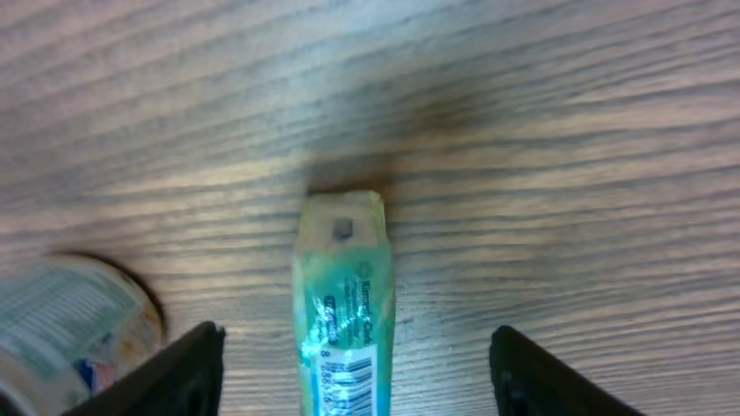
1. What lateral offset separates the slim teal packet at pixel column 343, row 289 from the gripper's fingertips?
Left by 0.5 cm
